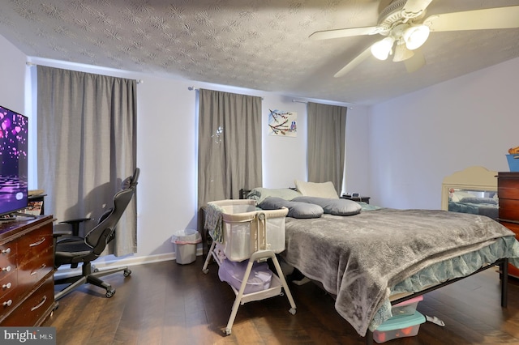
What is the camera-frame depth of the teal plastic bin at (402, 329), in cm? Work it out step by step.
Edge pixels: (372, 334), (426, 321)
Physical size across the line of sight ≈ 36.6 cm
Size in pixels = √((426 - 372)² + (334 - 321)²) = 56 px
Focal length ≈ 220 px
Depth = focal length · physical size / size in pixels = 220 · 36.6 / 56 = 143.8 cm
